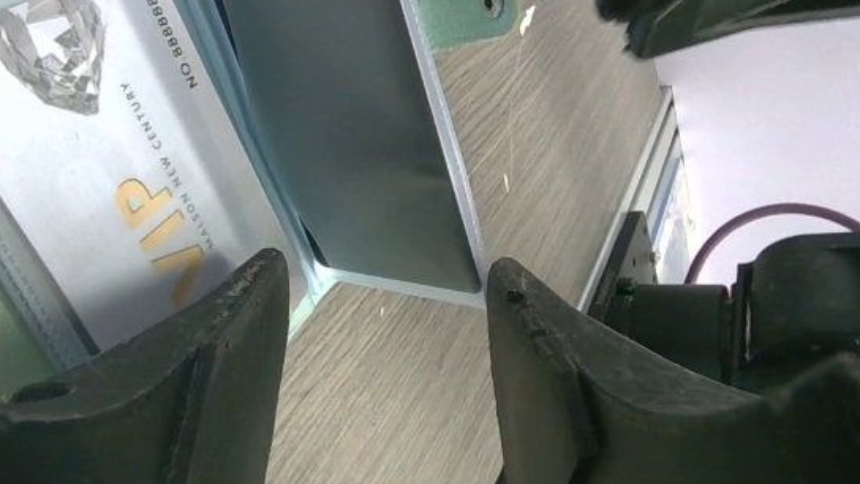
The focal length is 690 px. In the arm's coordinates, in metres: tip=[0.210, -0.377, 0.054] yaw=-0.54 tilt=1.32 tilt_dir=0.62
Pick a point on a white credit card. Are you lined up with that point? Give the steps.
White credit card: pixel (68, 83)
Where the gripper would land if lowered vertically: (253, 280)
Error right in the image ≈ -0.059 m
Error up in the image ≈ 0.031 m
Image right, in the arm's axes = (cos(yaw), sin(yaw)) = (cos(-0.54), sin(-0.54)) = (0.858, -0.514)
Image up, in the arm's axes = (-sin(yaw), cos(yaw)) = (0.514, 0.858)
Move = error right × image right + error up × image up = -0.059 × (0.858, -0.514) + 0.031 × (0.514, 0.858) = (-0.035, 0.057) m
New position = tip + move = (0.210, -0.377) + (-0.035, 0.057) = (0.175, -0.320) m
Length of the move = √((-0.035)² + 0.057²) = 0.067 m
Lined up (within 0.02 m)? 0.067 ≥ 0.02, so no
